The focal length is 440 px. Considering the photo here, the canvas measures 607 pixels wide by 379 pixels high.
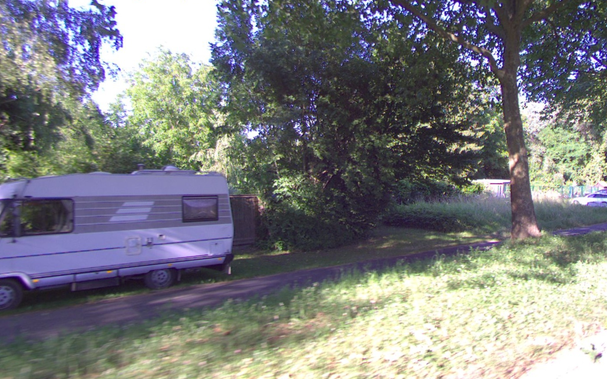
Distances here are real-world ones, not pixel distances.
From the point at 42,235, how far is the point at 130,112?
158ft

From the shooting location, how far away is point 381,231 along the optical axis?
20927 millimetres

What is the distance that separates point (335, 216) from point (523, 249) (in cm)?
985

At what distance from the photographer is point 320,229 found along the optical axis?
683 inches

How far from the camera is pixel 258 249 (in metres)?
16.7

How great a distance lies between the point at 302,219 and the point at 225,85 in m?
6.75

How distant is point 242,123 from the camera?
62.6ft

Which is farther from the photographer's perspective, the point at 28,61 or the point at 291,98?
the point at 291,98

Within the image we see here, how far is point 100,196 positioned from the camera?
9.84 m

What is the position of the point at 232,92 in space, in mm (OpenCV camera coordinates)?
(-2614, -3461, 16486)

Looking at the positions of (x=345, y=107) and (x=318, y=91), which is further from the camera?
(x=318, y=91)

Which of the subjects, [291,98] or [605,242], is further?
[291,98]

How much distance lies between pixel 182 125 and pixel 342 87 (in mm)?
34582

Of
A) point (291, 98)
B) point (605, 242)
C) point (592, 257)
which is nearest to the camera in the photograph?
point (592, 257)

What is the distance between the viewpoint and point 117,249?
9996 millimetres

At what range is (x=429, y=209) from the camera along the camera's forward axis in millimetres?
23445

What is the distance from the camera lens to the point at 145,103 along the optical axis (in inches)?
1811

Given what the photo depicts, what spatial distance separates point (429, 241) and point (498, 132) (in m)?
47.3

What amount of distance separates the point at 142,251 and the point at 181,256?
885 mm

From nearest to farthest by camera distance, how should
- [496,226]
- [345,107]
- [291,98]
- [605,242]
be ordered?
1. [605,242]
2. [345,107]
3. [291,98]
4. [496,226]

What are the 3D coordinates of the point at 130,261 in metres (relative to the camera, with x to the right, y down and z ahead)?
(-3.81, 1.53, 10.14)

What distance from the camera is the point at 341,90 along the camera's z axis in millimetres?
18314

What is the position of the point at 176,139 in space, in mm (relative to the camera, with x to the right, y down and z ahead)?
(-13609, -5251, 48492)
